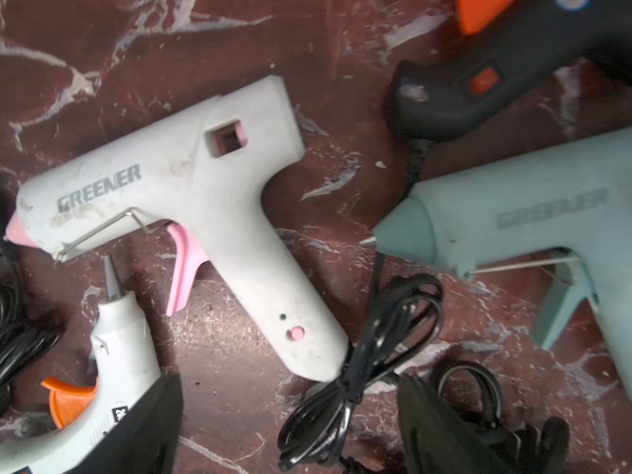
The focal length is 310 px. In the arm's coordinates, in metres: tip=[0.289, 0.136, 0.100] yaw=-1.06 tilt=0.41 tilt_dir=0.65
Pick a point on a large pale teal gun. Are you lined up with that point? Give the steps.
Large pale teal gun: at (611, 198)
Where the gripper would land: (296, 316)
Offset right in the picture ~ 0.128 m
Offset up in the picture ~ 0.056 m
Picture right, in the arm's axes = (cos(yaw), sin(yaw)) = (cos(-1.06), sin(-1.06)) = (0.489, -0.872)
Picture up, in the arm's axes = (-sin(yaw), cos(yaw)) = (0.872, 0.489)
Move = offset right * picture right + offset up * picture up = 0.128 * (0.489, -0.872) + 0.056 * (0.872, 0.489) = (0.111, -0.084) m
Target = tip + move = (0.289, 0.136) + (0.111, -0.084) = (0.400, 0.052) m
Length of the move = sqrt(0.111**2 + (-0.084)**2) = 0.139 m
Lined up (within 0.02 m)? 0.139 >= 0.02, so no
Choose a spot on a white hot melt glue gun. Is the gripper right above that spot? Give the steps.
White hot melt glue gun: at (189, 171)
Where the gripper would land: (296, 316)
Offset right in the picture ~ -0.048 m
Offset up in the picture ~ 0.066 m
Picture right, in the arm's axes = (cos(yaw), sin(yaw)) = (cos(-1.06), sin(-1.06)) = (0.489, -0.872)
Picture up, in the arm's axes = (-sin(yaw), cos(yaw)) = (0.872, 0.489)
Move = offset right * picture right + offset up * picture up = -0.048 * (0.489, -0.872) + 0.066 * (0.872, 0.489) = (0.034, 0.074) m
Target = tip + move = (0.289, 0.136) + (0.034, 0.074) = (0.323, 0.210) m
Length of the move = sqrt(0.034**2 + 0.074**2) = 0.081 m
Lined up (within 0.02 m)? 0.081 >= 0.02, so no
